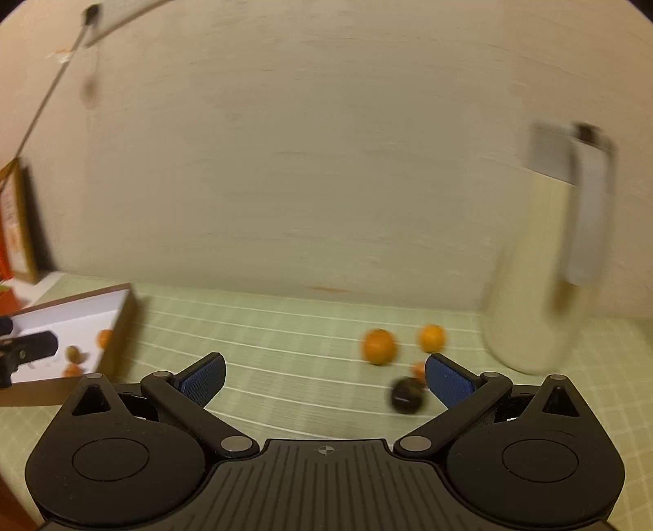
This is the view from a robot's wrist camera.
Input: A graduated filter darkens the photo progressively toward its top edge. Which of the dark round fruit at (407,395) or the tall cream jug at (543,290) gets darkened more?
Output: the tall cream jug
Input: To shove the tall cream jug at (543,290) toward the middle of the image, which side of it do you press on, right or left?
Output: right
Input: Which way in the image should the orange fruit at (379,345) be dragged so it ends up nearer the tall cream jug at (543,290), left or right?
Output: right
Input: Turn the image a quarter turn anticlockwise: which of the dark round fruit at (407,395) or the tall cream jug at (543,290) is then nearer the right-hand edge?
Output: the dark round fruit
